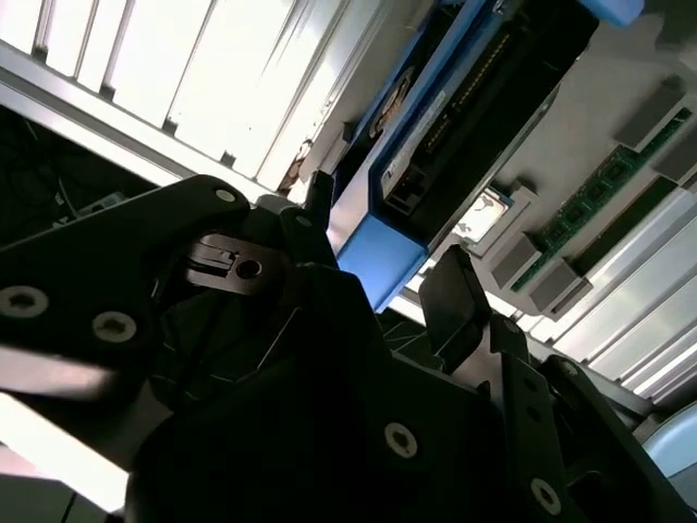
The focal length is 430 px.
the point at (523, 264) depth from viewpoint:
27.3 cm
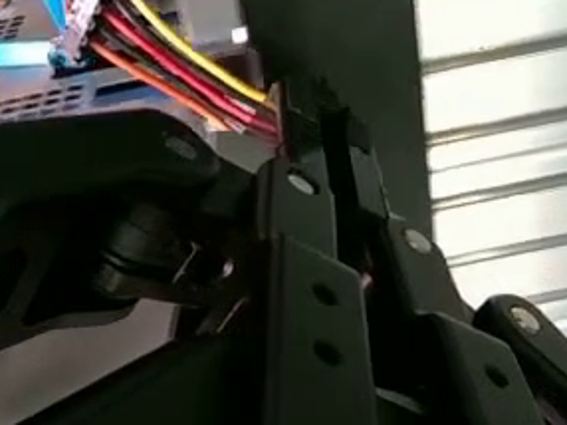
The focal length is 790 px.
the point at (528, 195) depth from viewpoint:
41.4 cm
